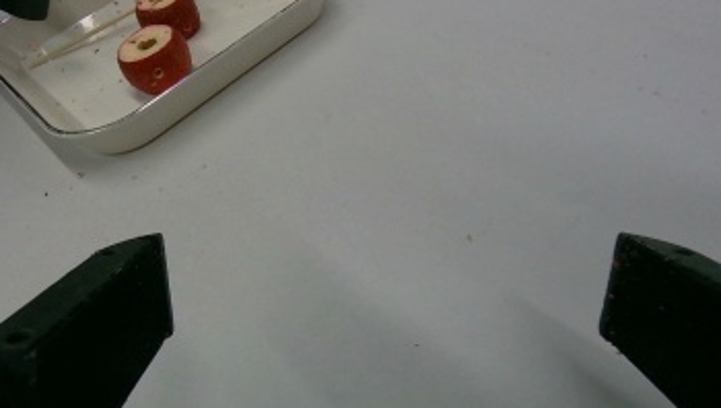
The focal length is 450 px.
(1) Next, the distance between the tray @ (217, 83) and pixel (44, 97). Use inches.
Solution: 3.9 in
